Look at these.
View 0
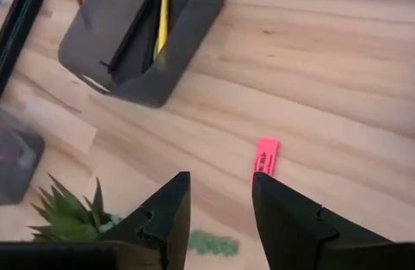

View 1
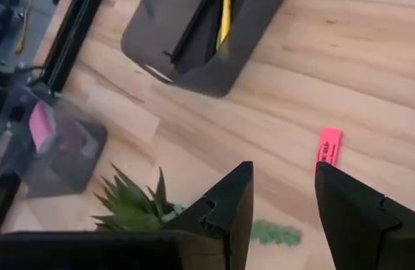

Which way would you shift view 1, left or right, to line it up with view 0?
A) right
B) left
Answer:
B)
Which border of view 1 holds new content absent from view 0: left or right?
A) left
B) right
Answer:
A)
